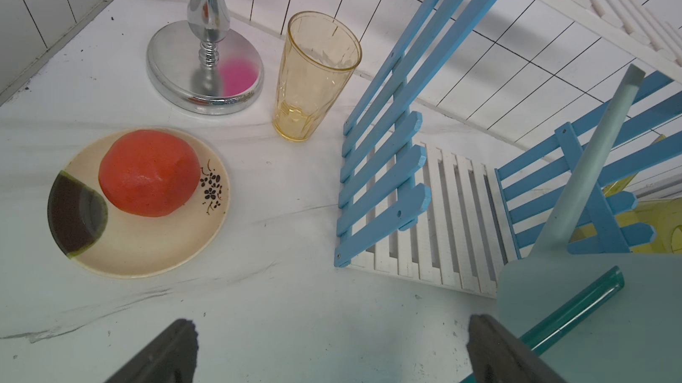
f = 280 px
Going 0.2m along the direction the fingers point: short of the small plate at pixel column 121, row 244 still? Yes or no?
No.
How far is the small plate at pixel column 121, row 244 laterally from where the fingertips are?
Best guess: 18.3cm to the left.
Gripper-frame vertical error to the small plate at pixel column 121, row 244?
It's 9.0cm down.
